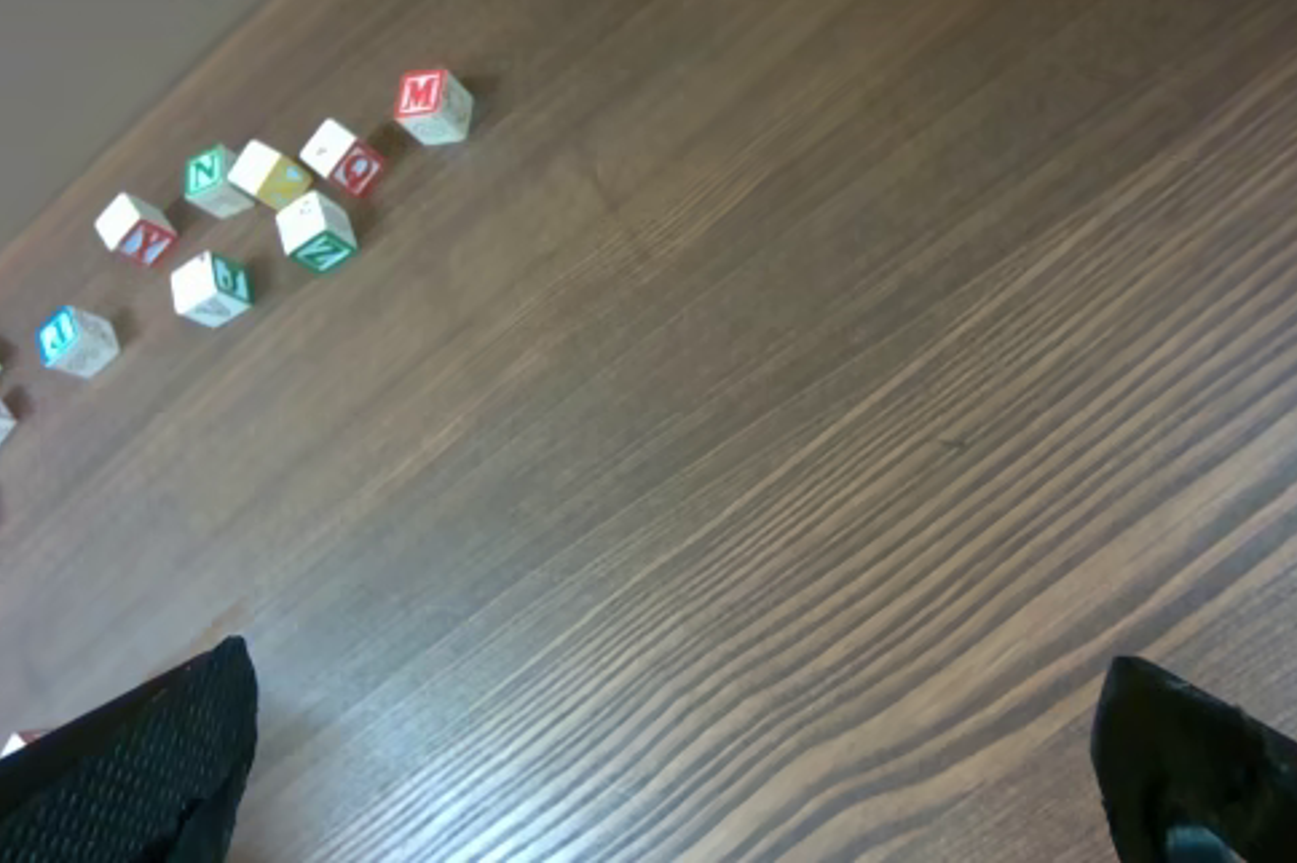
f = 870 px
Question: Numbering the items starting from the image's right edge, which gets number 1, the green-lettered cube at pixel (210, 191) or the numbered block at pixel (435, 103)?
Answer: The numbered block

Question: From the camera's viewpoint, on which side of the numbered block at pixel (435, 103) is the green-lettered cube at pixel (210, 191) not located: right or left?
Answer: Right

